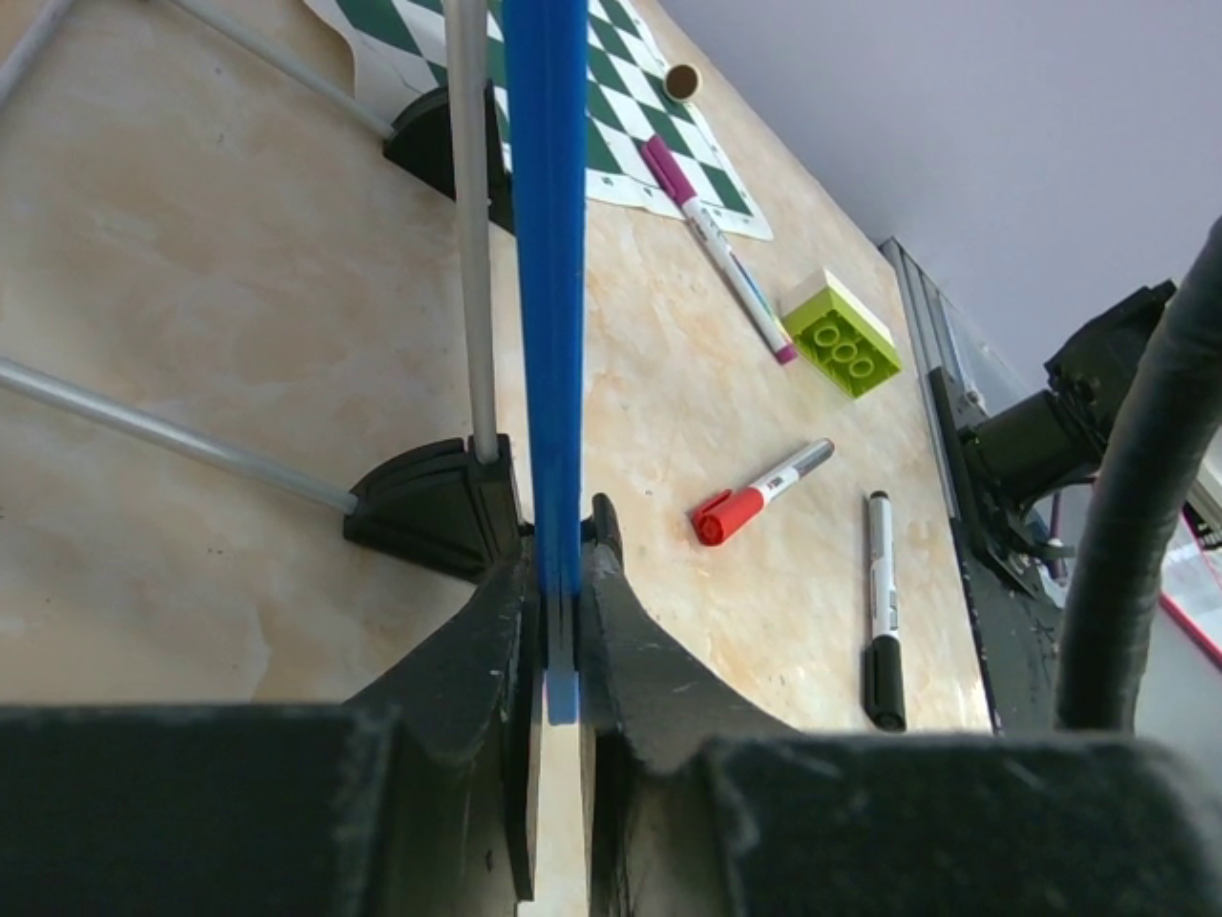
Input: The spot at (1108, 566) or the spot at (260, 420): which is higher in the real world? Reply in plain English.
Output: The one that's higher is the spot at (1108, 566).
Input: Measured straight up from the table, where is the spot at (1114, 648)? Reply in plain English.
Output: Measured up from the table, the spot at (1114, 648) is at 12.9 cm.
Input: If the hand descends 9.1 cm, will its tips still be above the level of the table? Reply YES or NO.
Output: NO
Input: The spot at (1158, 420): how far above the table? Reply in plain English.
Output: The spot at (1158, 420) is 14.4 cm above the table.
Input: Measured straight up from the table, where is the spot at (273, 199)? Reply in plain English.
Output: The spot at (273, 199) is 0.0 cm above the table.
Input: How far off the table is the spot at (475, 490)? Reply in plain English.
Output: Measured up from the table, the spot at (475, 490) is at 2.7 cm.
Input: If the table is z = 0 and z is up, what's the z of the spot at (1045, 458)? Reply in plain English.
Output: Measured up from the table, the spot at (1045, 458) is at 4.9 cm.
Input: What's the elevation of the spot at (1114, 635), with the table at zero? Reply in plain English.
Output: The spot at (1114, 635) is 12.9 cm above the table.
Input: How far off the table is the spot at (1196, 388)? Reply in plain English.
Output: The spot at (1196, 388) is 14.8 cm above the table.
